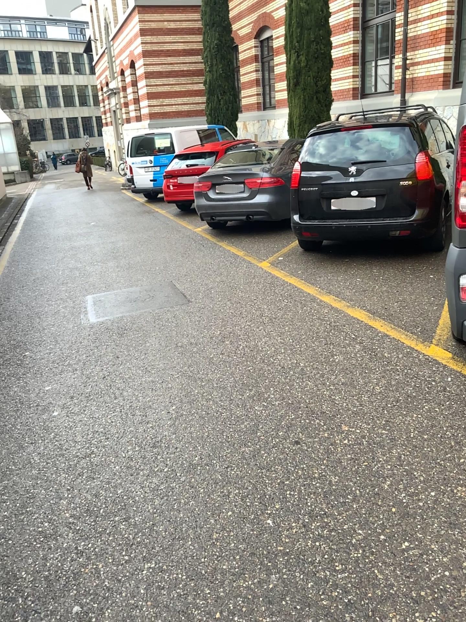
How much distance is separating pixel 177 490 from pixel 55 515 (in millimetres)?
559

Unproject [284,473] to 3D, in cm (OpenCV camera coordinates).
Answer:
(25, 81, 248)

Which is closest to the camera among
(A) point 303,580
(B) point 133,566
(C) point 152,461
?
(A) point 303,580

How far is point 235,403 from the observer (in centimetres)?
318

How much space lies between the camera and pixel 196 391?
3.38 meters

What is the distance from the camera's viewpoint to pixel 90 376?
376cm

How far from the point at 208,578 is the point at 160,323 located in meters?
2.95

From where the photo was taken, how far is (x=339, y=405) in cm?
302

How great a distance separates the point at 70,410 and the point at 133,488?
1018 millimetres

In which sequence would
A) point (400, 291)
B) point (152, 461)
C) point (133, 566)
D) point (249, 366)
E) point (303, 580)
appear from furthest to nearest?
point (400, 291) → point (249, 366) → point (152, 461) → point (133, 566) → point (303, 580)

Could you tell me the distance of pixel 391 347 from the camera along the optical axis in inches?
146

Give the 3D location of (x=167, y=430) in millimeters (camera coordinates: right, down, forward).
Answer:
(-369, 719, 2953)

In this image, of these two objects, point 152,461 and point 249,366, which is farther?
point 249,366

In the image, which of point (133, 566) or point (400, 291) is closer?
point (133, 566)

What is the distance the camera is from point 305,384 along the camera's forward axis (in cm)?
332

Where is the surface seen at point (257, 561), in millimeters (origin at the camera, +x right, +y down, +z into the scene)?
(97, 986, 1982)

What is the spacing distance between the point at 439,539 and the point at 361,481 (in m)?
0.43

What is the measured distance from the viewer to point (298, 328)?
423cm

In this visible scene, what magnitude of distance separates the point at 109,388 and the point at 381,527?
2.07 m

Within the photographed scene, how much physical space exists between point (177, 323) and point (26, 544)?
2.62 meters

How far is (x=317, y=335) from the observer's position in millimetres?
4047

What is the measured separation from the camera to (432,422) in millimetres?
2746
